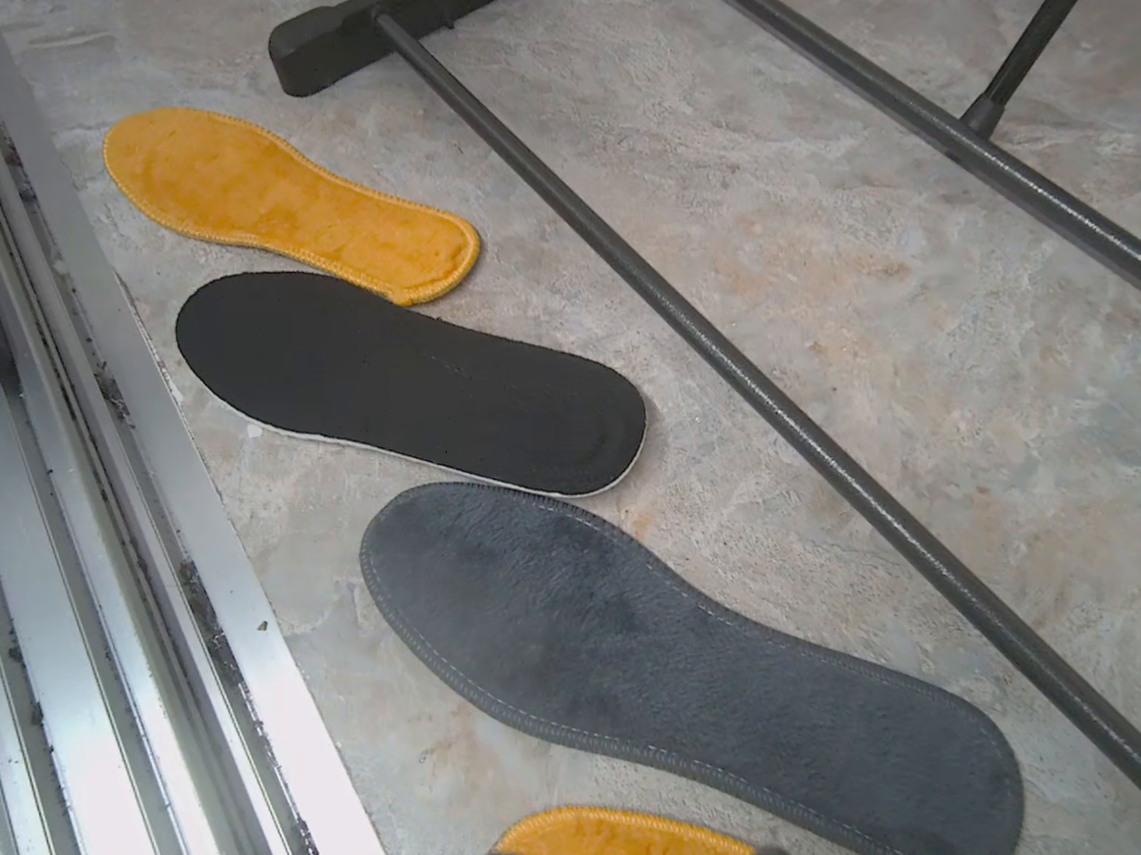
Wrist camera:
**Question:** Before I do anything, I need to know how wide the black insole at pixel <300, 347> is. Measure in millimetres.
**Answer:** 67

**Question:** For the black insole at pixel <300, 347> and the yellow insole at pixel <217, 177>, whose distance to the camera is larger?
**Answer:** yellow insole

